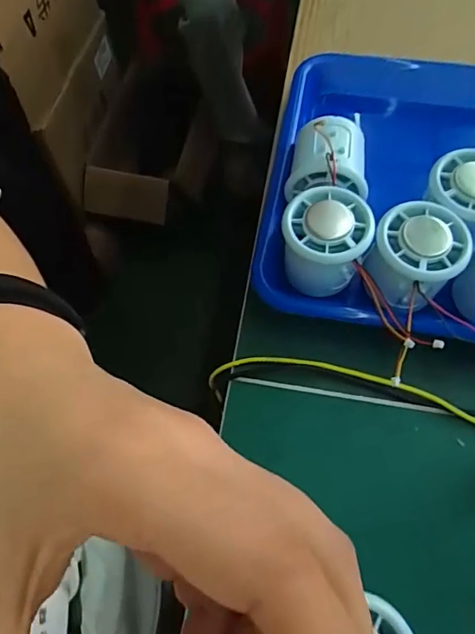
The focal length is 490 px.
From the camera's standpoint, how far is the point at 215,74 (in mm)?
1174

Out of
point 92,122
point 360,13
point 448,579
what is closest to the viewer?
point 448,579

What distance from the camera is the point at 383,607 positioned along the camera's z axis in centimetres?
22.4

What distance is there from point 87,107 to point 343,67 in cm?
82.0

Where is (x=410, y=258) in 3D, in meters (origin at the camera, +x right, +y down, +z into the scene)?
(0.104, -0.035, 0.293)

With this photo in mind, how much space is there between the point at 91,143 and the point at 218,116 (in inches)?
12.33

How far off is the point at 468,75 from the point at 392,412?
288 millimetres

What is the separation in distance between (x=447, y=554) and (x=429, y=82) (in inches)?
14.14

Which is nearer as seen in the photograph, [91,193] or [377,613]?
[377,613]

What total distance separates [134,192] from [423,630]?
100.6 centimetres

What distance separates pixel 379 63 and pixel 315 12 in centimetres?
12.4

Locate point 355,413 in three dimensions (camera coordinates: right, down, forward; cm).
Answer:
(7.8, 6.4, 32.2)

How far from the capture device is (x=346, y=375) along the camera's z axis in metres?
0.324

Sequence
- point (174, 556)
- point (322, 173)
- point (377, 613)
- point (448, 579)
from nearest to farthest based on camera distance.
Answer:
point (174, 556)
point (377, 613)
point (448, 579)
point (322, 173)

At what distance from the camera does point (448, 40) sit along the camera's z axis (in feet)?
1.766

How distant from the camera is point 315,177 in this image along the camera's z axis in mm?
330

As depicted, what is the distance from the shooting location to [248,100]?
1.185 meters

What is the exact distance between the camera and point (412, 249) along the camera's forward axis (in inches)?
11.55

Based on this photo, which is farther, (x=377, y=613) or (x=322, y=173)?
(x=322, y=173)

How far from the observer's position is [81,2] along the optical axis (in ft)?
3.105

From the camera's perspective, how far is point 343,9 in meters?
0.480

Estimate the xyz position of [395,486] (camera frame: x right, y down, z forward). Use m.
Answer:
(0.100, 0.107, 0.309)

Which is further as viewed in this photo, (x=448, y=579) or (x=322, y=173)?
(x=322, y=173)
